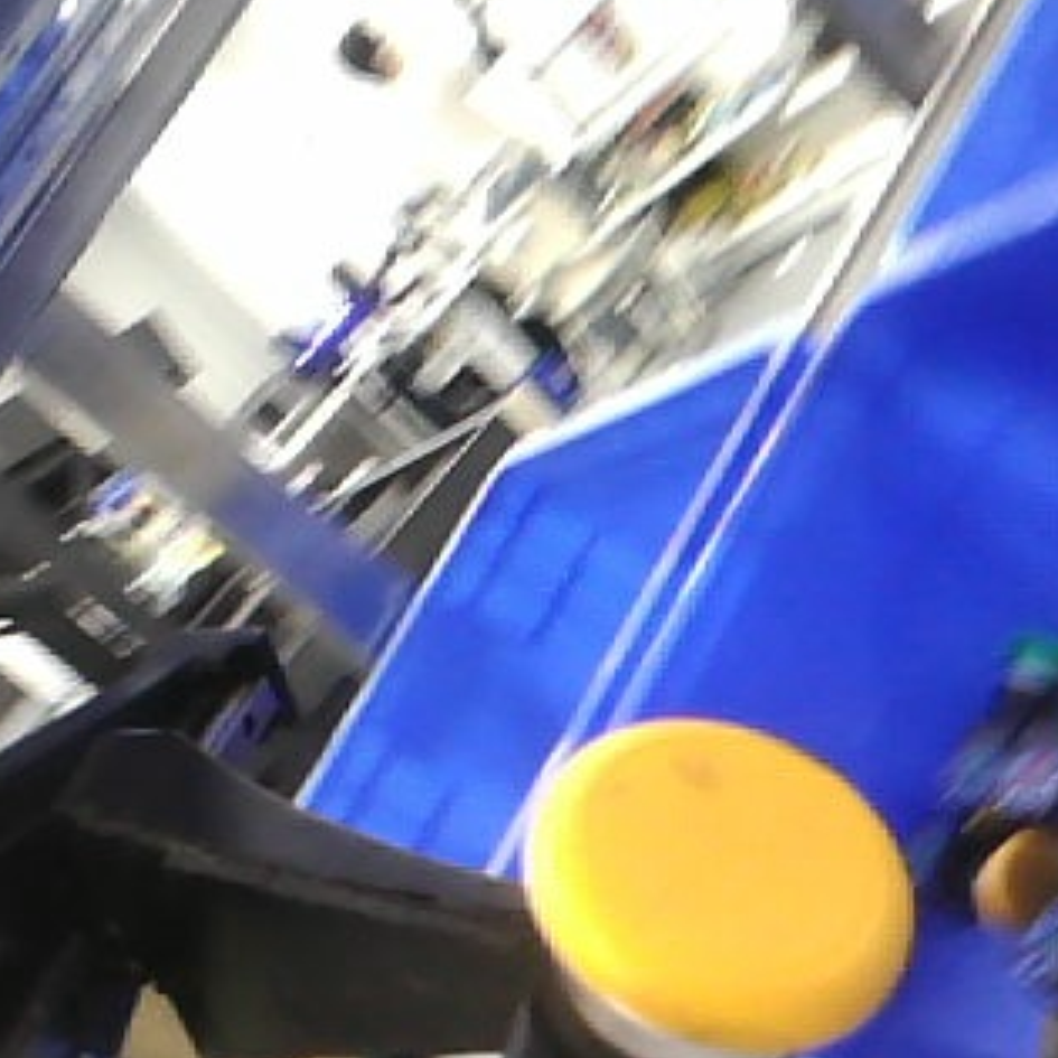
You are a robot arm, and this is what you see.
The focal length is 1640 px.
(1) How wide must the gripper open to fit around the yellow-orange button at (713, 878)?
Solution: About 1.4 in.
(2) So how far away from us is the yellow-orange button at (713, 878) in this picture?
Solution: About 5.9 in.
